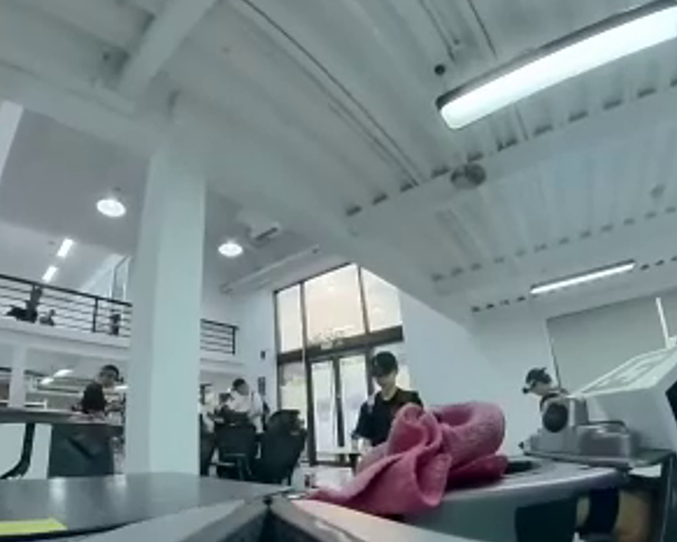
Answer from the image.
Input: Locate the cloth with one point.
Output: 426,454
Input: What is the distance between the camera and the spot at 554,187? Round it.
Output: ~2.8 m
